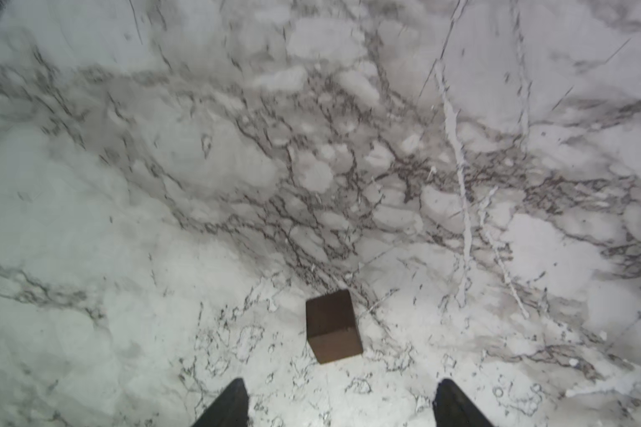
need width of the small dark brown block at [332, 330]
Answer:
0.030 meters
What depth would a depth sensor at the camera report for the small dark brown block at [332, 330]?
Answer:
0.167 meters
